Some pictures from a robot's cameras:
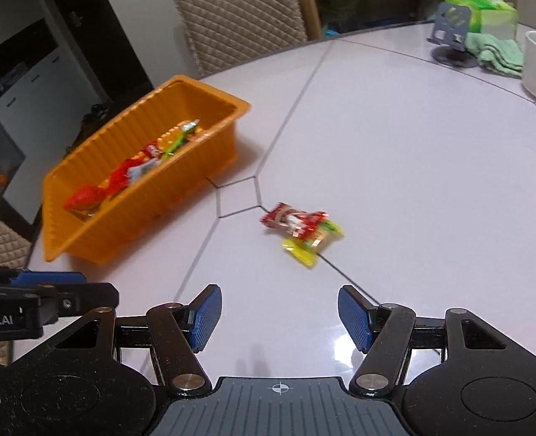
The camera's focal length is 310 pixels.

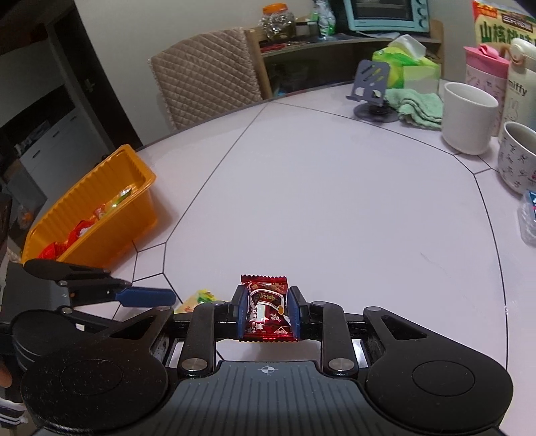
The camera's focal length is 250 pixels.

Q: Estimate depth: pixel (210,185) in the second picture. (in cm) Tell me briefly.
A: 34.0 cm, roughly.
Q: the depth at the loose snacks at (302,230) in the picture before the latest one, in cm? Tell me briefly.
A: It's about 25.8 cm away.
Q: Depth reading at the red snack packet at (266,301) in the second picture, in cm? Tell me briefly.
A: It's roughly 13.0 cm from the lens.
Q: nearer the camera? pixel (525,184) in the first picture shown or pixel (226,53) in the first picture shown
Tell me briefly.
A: Pixel (525,184) in the first picture shown, I think.
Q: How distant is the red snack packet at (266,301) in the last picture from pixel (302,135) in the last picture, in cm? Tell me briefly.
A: Somewhere around 31.1 cm.
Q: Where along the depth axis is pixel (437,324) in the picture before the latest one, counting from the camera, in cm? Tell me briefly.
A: The depth is 7.8 cm.
